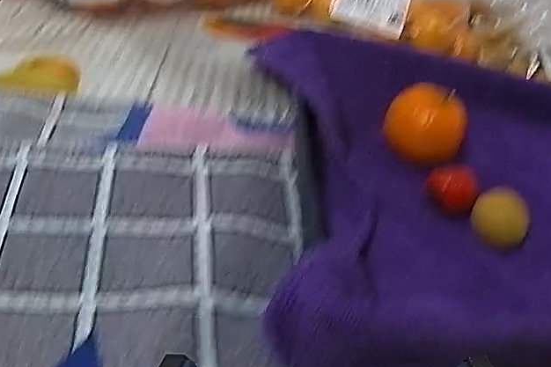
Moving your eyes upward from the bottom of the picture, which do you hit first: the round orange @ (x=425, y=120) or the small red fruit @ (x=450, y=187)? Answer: the small red fruit
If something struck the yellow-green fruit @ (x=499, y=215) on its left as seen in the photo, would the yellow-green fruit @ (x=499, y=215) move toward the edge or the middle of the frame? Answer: the edge
